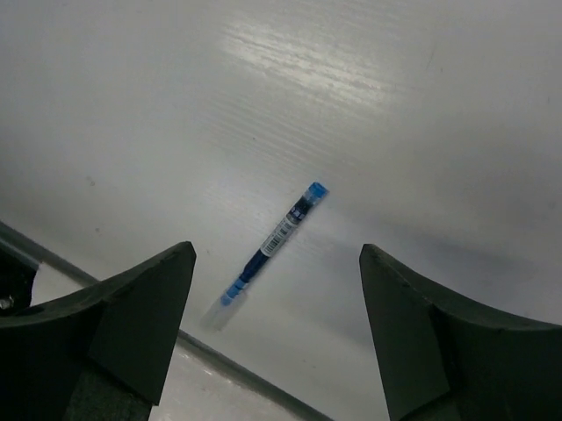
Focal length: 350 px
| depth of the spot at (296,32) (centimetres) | 19.5 |
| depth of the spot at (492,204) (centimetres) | 18.1 |
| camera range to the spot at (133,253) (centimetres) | 27.3 |
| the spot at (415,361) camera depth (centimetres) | 8.5 |
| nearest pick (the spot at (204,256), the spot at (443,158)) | spot at (443,158) |
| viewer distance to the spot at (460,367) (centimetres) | 6.2 |
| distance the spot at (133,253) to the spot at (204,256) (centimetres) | 6.7 |
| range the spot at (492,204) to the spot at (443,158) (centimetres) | 3.5 |
